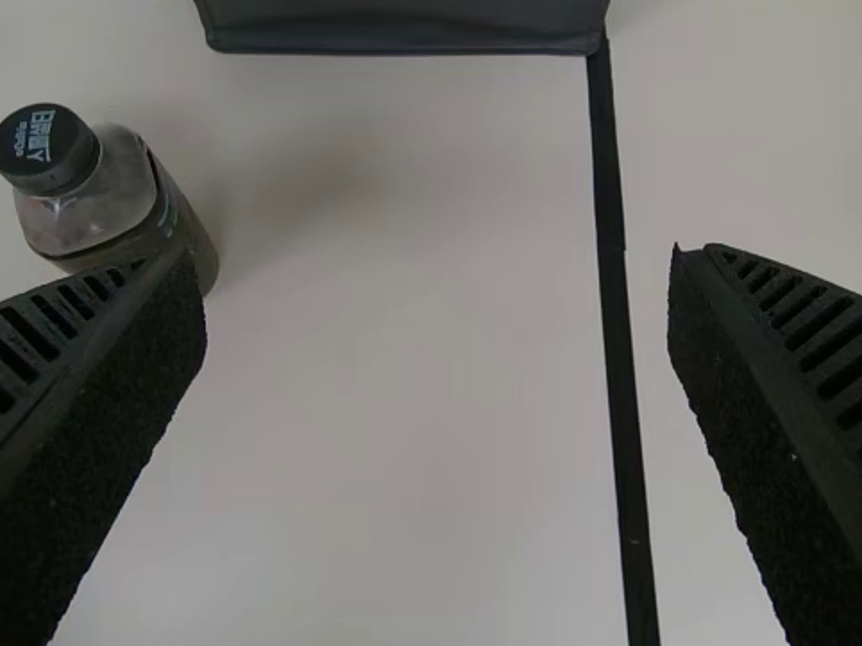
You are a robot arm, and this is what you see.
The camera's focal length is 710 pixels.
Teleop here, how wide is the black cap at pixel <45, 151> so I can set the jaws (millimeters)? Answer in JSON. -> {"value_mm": 40}
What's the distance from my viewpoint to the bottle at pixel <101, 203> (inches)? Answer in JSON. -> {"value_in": 12.9}
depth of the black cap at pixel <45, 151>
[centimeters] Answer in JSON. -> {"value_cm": 30.0}
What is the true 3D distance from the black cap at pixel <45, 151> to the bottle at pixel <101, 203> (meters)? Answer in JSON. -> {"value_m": 0.036}
